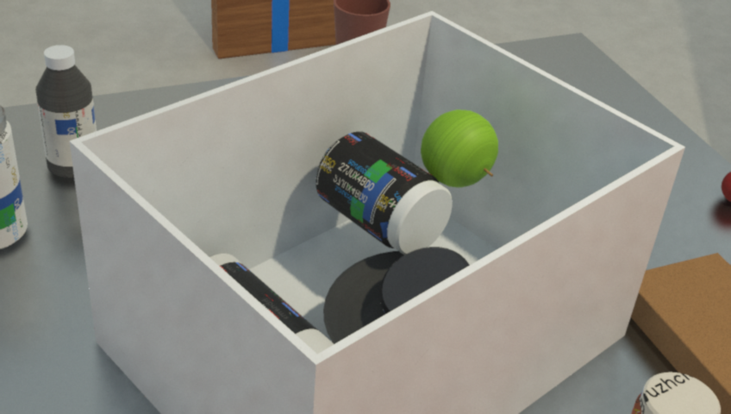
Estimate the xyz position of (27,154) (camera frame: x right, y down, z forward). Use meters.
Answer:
(-0.384, -0.059, 1.125)

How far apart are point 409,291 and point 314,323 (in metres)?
0.123

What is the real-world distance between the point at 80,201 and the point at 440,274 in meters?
0.308

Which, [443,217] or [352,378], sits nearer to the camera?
[352,378]

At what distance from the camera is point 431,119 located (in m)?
1.047

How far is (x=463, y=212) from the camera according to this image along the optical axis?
1.064 m

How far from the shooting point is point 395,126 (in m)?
1.039

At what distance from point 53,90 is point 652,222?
0.618 m

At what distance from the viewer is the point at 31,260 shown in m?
0.983

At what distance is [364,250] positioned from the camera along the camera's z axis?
3.373ft

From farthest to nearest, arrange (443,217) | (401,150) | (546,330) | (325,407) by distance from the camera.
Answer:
(401,150)
(443,217)
(546,330)
(325,407)

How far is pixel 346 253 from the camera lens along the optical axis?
1.023m

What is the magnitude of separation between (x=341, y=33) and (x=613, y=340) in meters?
0.538

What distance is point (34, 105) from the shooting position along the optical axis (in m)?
1.206

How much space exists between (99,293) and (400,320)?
1.057ft

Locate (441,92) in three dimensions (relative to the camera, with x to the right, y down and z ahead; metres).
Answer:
(0.079, -0.118, 1.019)

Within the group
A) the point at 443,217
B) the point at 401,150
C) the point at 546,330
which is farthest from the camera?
the point at 401,150

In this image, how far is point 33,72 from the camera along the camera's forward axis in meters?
2.663

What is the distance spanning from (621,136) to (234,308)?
39.5cm

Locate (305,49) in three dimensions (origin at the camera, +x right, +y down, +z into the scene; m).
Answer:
(-0.174, -0.456, 2.869)

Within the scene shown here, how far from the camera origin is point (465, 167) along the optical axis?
89.5 centimetres

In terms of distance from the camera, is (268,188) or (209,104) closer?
(209,104)

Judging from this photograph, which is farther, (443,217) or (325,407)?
(443,217)
